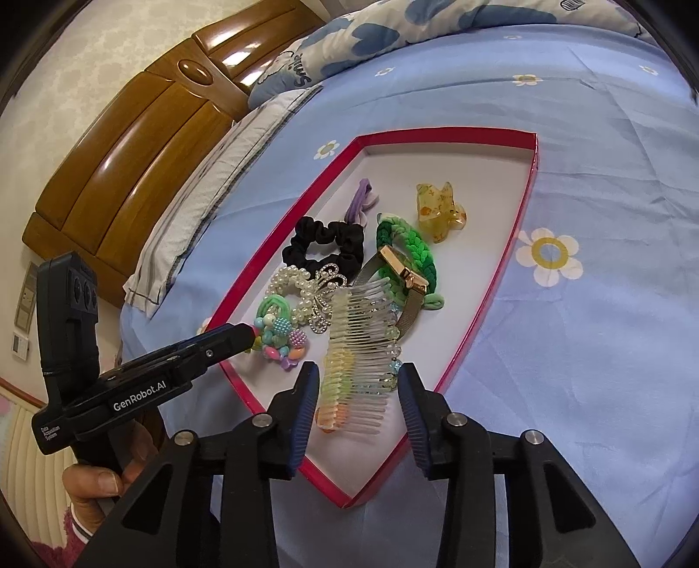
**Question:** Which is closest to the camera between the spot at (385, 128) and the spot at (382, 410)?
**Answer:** spot at (382, 410)

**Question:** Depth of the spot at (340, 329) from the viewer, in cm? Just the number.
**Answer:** 16.2

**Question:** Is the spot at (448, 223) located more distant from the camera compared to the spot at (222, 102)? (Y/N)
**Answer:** N

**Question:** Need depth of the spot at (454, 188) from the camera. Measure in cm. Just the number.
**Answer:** 20.1

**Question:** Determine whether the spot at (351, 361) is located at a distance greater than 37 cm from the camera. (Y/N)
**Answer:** N

